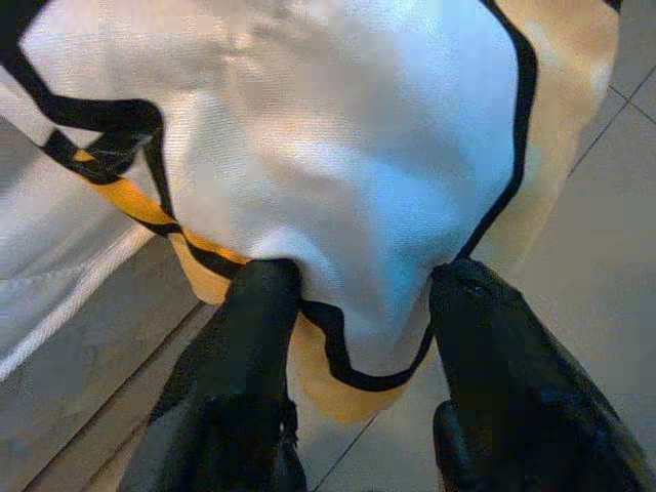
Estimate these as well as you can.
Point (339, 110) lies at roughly 70 mm from the camera.
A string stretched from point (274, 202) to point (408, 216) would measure 27 mm.
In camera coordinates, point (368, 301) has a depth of 96 mm.
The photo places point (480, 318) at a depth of 74 mm.
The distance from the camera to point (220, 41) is 68 mm.
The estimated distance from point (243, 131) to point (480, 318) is 55 mm.
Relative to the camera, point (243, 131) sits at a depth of 77 mm.
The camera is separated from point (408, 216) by 83 mm.
